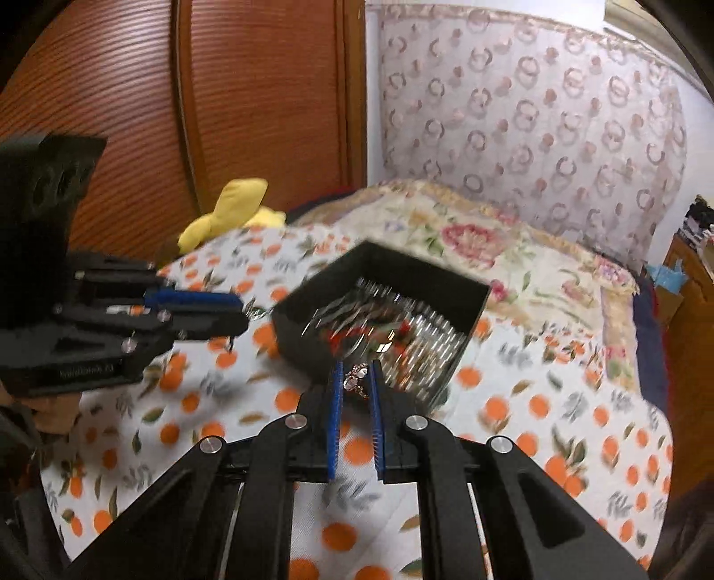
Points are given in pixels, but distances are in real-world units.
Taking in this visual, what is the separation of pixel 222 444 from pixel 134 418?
0.200 meters

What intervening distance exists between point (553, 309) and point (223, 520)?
2.826ft

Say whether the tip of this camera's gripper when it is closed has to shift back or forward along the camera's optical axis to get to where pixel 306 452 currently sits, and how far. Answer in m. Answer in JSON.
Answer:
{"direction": "back", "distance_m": 0.059}

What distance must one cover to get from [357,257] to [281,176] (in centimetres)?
86.1

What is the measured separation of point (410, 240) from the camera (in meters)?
0.927

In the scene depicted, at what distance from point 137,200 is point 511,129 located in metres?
1.992

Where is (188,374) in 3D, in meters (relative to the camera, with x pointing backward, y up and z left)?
(-0.211, -0.067, 0.152)

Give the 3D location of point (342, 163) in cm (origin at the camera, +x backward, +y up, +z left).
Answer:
(-118.3, 65.0, 6.4)

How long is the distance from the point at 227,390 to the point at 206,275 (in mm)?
187

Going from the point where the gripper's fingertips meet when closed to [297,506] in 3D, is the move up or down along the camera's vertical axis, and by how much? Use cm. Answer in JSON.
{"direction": "down", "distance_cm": 9.4}

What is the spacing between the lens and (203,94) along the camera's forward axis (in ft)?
1.777

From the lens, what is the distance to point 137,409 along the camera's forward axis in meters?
0.177

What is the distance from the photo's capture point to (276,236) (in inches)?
15.56

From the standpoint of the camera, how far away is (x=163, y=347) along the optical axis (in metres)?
0.099

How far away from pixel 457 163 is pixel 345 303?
6.287 feet

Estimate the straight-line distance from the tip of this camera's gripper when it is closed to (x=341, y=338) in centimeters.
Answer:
7.8

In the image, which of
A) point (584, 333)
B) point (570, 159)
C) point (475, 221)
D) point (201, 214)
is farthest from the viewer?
point (570, 159)

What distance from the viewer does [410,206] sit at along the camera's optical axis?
109.4 cm

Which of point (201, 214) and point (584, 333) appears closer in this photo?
point (584, 333)

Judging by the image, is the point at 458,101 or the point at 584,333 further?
the point at 458,101

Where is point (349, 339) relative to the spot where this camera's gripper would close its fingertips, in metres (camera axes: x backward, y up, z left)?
(-0.074, 0.008, 0.006)

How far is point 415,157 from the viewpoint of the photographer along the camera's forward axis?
1880 mm

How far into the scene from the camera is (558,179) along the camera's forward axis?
129.7cm

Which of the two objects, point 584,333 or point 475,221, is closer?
point 584,333

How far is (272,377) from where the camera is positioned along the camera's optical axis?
0.701 feet

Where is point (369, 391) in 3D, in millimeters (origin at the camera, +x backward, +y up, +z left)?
(-102, -35, -5)

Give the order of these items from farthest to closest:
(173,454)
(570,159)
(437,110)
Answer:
(437,110)
(570,159)
(173,454)
